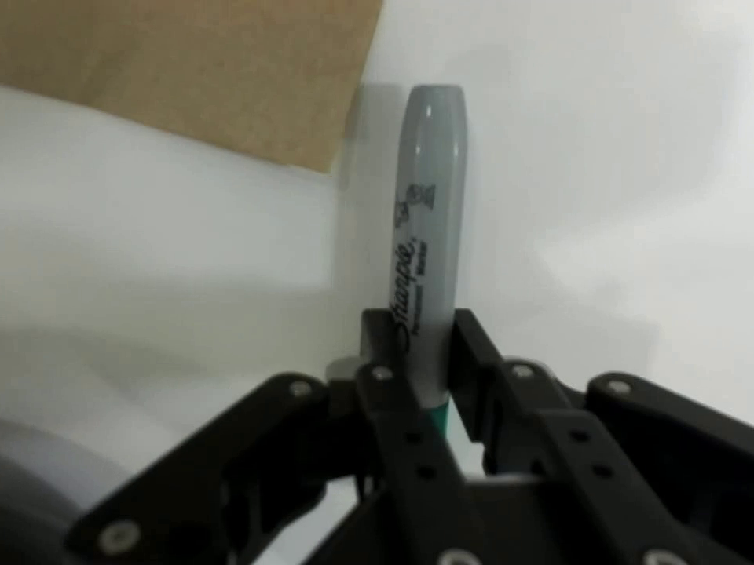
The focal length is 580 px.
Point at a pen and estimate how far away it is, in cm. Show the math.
Location: (434, 128)
Opposite edges: (393, 253), (457, 258)
Size in pixels = √((457 - 393)² + (258 - 253)²) = 64 px
Physical size ≈ 1.7 cm
Depth = focal length · physical size / size in pixels = 580 · 1.7 / 64 = 15.4 cm
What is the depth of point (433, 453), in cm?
9.3
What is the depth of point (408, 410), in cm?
10.7
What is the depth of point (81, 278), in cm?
18.0
